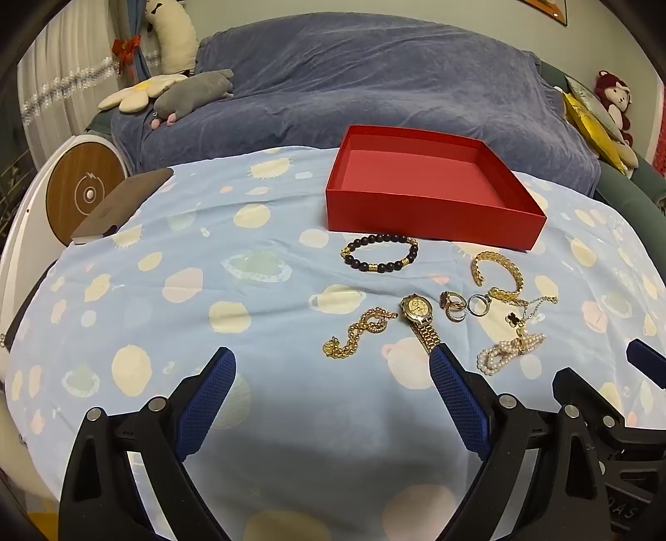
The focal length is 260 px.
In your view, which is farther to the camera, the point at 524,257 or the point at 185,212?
the point at 185,212

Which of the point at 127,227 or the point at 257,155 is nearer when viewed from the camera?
the point at 127,227

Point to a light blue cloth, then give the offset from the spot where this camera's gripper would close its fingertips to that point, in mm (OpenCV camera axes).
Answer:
(175, 266), offset (-169, -48, 107)

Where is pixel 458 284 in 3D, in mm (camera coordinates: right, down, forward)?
(110, 4, 211)

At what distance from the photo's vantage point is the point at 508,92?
31.50 inches

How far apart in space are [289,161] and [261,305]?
27.8 cm

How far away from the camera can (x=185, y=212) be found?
0.294m

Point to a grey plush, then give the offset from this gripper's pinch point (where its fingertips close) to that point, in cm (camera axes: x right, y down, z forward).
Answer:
[192,94], offset (-62.7, -85.2, 65.5)

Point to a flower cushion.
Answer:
[140,92]

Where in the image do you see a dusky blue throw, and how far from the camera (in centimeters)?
(375, 79), 88.3 centimeters

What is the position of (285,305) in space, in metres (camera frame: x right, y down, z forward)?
(-0.039, 0.020, 0.202)

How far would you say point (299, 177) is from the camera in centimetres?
34.5

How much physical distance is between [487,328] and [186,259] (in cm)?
29.6

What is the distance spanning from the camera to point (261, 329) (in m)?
0.189

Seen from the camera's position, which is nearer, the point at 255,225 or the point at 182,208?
the point at 255,225

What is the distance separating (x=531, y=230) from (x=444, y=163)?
0.219 metres

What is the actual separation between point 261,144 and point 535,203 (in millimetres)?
840

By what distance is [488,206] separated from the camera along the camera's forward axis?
20.9cm

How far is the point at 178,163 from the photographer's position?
2.691ft

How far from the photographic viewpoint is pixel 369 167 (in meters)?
0.362

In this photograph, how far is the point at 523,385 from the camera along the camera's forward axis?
0.477 feet
